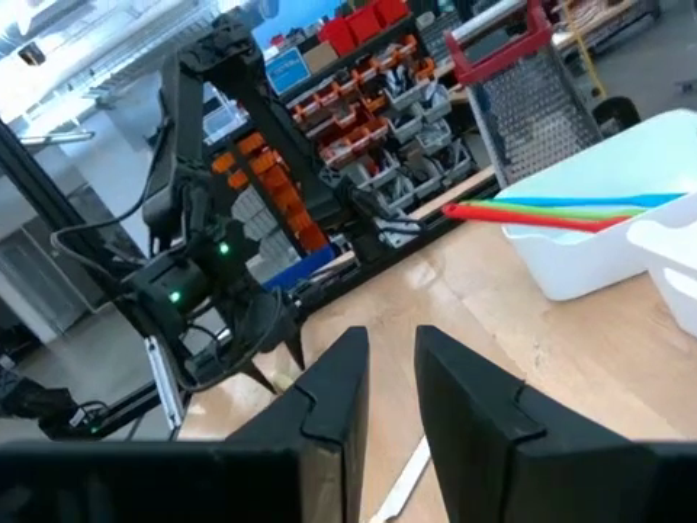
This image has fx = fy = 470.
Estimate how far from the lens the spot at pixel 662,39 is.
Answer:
152.7 in
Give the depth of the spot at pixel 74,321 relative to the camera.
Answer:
182.7 in
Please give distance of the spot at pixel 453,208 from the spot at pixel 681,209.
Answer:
7.4 in
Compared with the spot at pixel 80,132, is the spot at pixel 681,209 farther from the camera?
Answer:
No
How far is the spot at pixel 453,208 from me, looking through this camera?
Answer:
18.7 in
